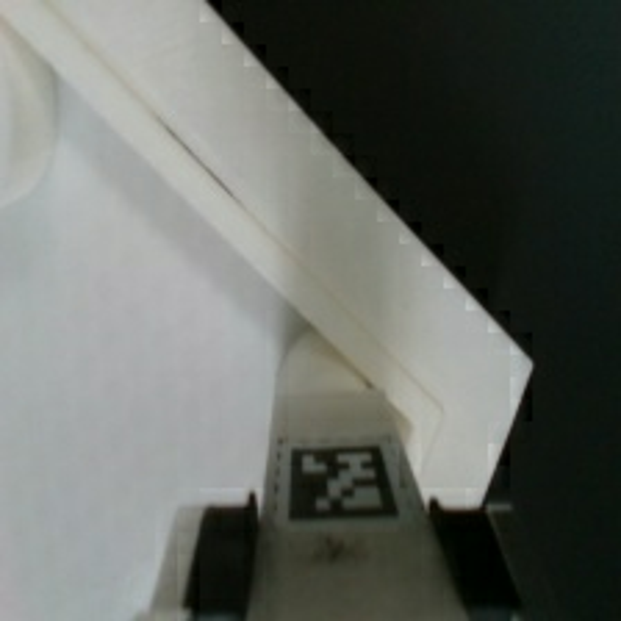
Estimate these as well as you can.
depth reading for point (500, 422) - 13.6 cm
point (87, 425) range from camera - 15.1 cm
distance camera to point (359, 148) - 14.7 cm
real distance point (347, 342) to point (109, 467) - 9.0 cm
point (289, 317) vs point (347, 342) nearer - point (347, 342)
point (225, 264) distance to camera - 14.8 cm
